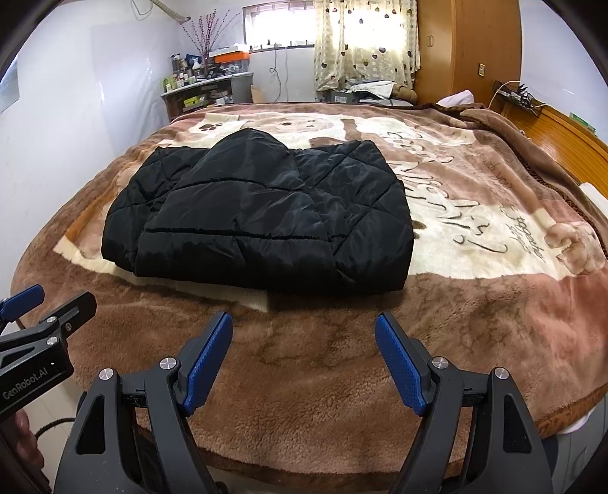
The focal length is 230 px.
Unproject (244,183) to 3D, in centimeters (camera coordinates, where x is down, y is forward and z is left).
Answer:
(-9.8, 30.1, 7.8)

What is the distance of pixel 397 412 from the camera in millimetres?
187

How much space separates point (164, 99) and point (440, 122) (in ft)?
7.091

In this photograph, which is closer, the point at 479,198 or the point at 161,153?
the point at 161,153

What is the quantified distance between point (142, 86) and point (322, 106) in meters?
1.534

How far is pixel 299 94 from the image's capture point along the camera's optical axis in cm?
178.1

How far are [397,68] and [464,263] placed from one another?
2018 mm

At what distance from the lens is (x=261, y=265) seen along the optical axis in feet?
0.906

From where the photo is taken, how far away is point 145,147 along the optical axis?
706mm

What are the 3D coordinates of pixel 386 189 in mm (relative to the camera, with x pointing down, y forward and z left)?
(-93, 304, -118)

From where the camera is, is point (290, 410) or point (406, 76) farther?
point (406, 76)

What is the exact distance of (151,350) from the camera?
0.221 metres

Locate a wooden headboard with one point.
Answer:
[562,129]

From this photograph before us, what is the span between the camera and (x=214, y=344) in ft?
0.290

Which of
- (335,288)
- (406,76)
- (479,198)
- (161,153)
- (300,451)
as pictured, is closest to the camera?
(300,451)

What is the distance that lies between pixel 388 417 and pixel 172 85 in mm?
2442

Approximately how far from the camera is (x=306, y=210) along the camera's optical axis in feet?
0.932

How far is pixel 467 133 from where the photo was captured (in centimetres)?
71.0
